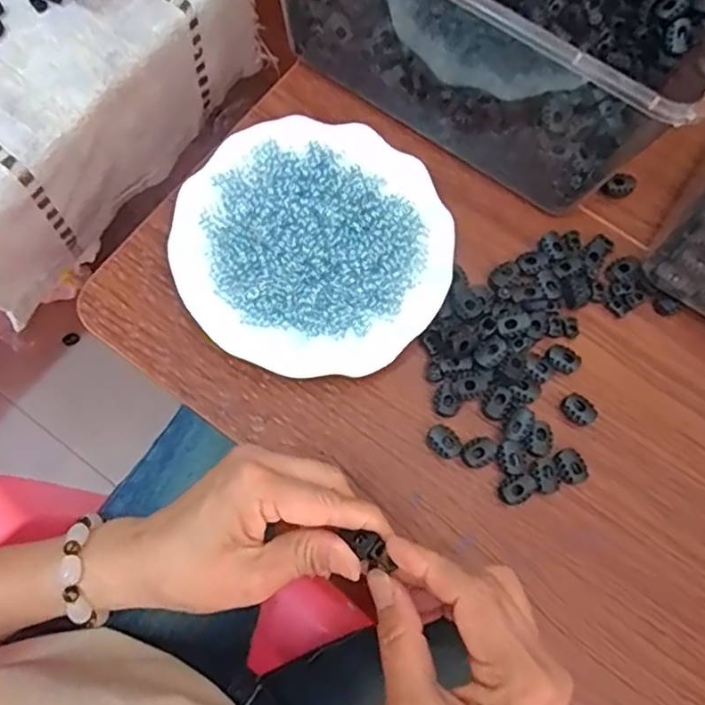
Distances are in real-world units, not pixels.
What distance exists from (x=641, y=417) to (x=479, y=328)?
0.124 meters

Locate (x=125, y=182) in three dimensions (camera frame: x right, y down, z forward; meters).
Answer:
(-0.218, -0.163, 0.585)

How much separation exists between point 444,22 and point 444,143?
94 millimetres

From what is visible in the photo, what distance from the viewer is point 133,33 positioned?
0.500m

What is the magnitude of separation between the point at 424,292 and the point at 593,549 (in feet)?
0.630

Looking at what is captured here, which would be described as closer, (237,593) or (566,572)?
(237,593)

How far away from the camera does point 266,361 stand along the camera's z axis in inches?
15.50

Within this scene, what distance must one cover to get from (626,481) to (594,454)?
0.083ft

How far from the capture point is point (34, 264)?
537 mm

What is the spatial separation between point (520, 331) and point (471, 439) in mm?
80

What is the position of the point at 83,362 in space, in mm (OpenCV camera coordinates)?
(-406, 15, 915)

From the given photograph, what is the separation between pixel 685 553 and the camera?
40.0cm

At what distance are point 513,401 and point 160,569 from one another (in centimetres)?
23.9

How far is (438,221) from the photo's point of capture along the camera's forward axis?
0.429m

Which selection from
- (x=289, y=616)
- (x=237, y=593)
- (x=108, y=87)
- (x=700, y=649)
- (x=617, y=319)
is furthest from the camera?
(x=289, y=616)

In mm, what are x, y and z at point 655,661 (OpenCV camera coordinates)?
(179, 183, 377)

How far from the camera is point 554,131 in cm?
40.4

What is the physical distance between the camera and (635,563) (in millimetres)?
395

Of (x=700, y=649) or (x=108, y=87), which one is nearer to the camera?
(x=700, y=649)

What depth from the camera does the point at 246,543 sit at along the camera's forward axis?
11.73 inches

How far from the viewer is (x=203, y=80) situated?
59.3 cm

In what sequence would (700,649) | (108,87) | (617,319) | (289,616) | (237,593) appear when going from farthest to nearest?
(289,616) → (108,87) → (617,319) → (700,649) → (237,593)

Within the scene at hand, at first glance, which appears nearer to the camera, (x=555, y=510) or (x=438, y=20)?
(x=555, y=510)
